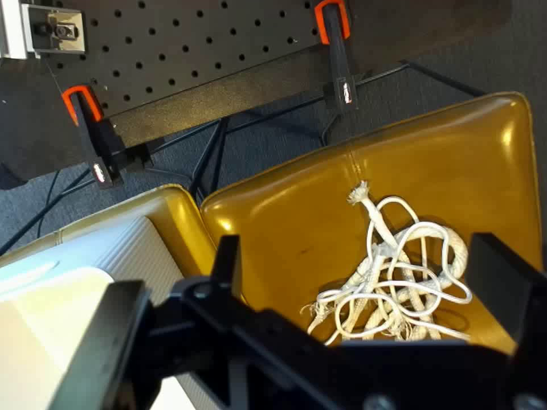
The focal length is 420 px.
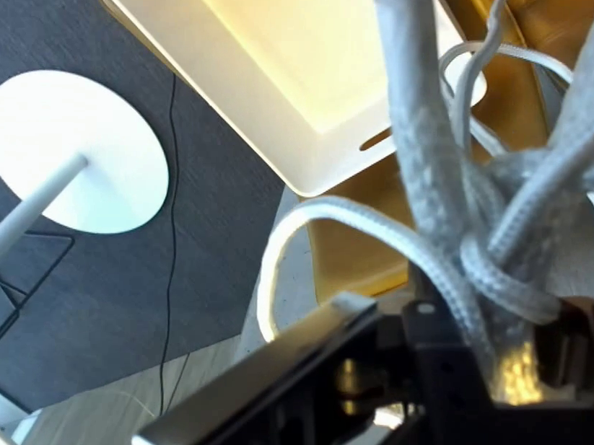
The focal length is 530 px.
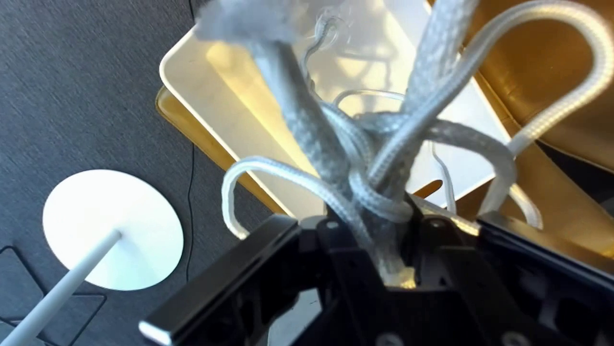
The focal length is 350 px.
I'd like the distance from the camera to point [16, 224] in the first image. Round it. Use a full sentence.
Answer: The picture puts point [16, 224] in the first image at a depth of 140 cm.
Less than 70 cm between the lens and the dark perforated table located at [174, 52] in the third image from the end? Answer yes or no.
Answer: Yes
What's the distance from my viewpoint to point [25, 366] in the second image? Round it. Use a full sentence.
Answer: Point [25, 366] in the second image lies at roughly 250 cm from the camera.
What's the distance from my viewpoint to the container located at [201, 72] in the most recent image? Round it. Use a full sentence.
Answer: The container located at [201, 72] in the most recent image lies at roughly 51 cm from the camera.
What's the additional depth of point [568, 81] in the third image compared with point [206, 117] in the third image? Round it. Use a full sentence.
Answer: The front-to-back separation from point [206, 117] in the third image back to point [568, 81] in the third image is 11 cm.
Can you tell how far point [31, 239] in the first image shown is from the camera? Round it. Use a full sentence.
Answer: The camera is separated from point [31, 239] in the first image shown by 144 cm.
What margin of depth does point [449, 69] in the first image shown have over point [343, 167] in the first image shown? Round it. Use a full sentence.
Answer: Subtracting the depth of point [343, 167] in the first image shown from that of point [449, 69] in the first image shown gives 62 cm.
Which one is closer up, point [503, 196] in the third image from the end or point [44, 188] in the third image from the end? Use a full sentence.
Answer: Comparing point [503, 196] in the third image from the end and point [44, 188] in the third image from the end, the smaller distance from the camera belongs to point [503, 196] in the third image from the end.
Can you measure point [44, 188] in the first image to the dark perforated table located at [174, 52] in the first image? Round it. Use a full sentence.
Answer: The distance separating point [44, 188] in the first image and the dark perforated table located at [174, 52] in the first image is roughly 113 cm.
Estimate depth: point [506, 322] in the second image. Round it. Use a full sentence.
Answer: The distance between the lens and point [506, 322] in the second image is 13 cm.
